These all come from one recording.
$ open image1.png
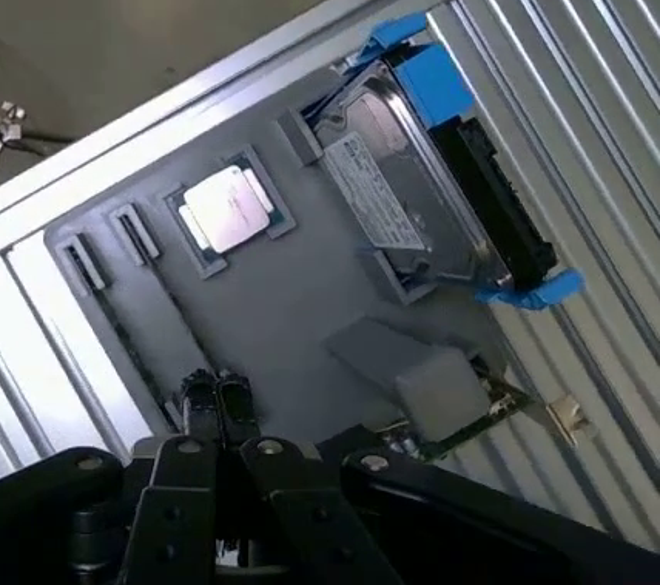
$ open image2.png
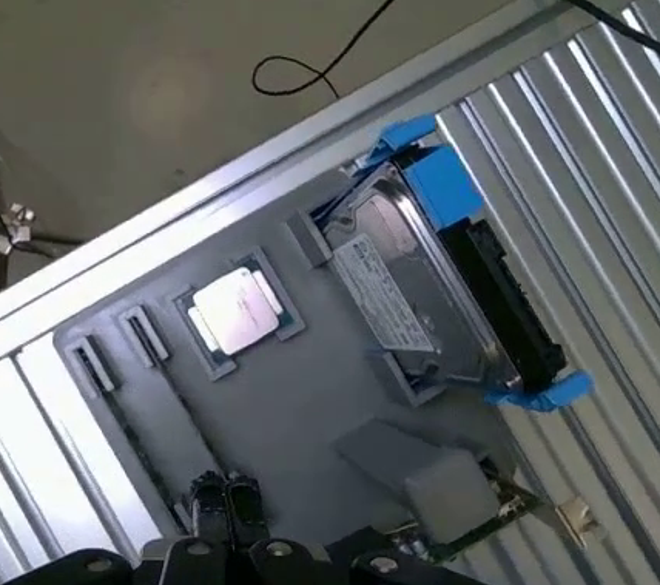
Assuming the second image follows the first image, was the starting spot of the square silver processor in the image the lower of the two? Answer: No.
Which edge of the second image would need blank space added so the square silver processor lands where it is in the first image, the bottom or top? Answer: Bottom.
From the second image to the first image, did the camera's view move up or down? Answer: Down.
